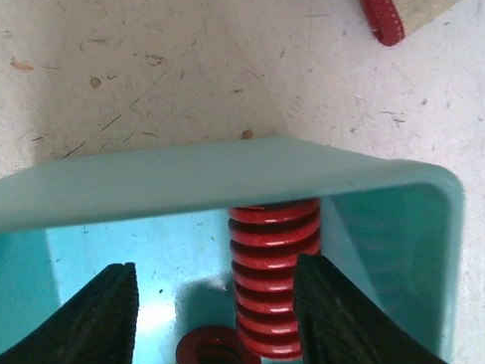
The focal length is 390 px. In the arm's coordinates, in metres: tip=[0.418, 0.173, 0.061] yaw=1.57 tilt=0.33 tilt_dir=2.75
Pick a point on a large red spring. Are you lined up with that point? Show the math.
Large red spring: at (273, 280)
Going straight down, the gripper lands at: (195, 218)
Offset right in the picture: about 0.021 m
Offset up in the picture: about -0.010 m
Picture right, in the arm's axes = (cos(yaw), sin(yaw)) = (cos(1.57), sin(1.57)) = (0.001, 1.000)
Picture up, in the arm's axes = (-sin(yaw), cos(yaw)) = (-1.000, 0.001)
Move = offset right * picture right + offset up * picture up = 0.021 * (0.001, 1.000) + (-0.010) * (-1.000, 0.001) = (0.010, 0.021) m
Target = tip + move = (0.418, 0.173) + (0.010, 0.021) = (0.428, 0.194) m
Length of the move = sqrt(0.010^2 + 0.021^2) = 0.023 m
Lined up (within 0.02 m)? 0.023 >= 0.02, so no
